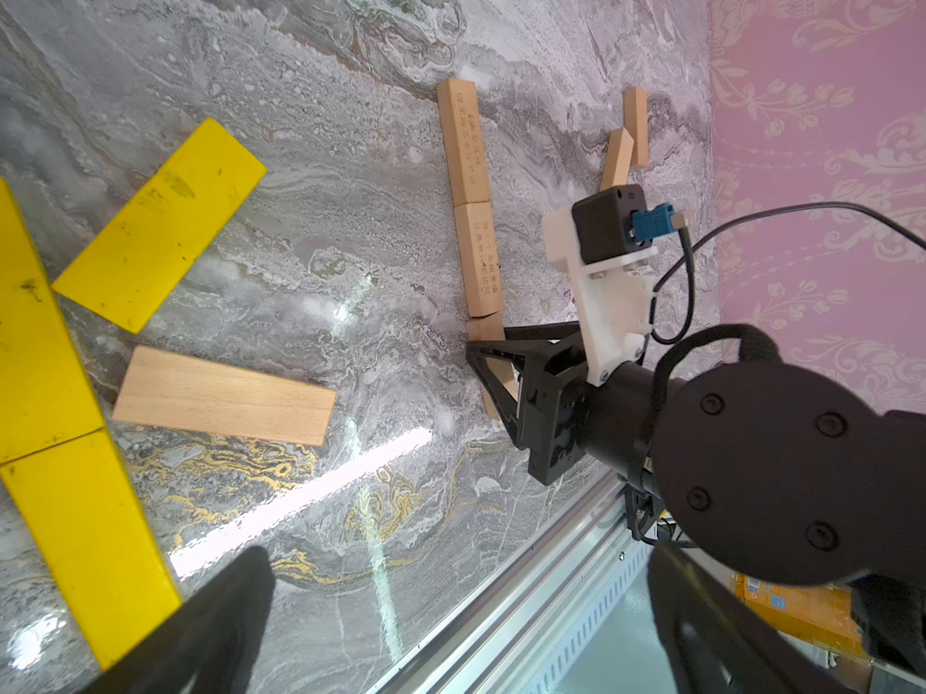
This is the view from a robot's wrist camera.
Prompt: How far do I need to slide sideways to line up with the slanted wood block seen at (x=471, y=215)? [inches] Number only. Positive means left.
Response: -0.3

Prompt: how far is the slanted yellow block seen at (x=139, y=256) off the gripper centerline, left or right? [inches] Number only. Positive means left.
Response: +5.1

Prompt: What's the approach-axis offset to the slanted wood block seen at (x=471, y=215) from the fingertips? [inches] Number only.
Response: 8.6

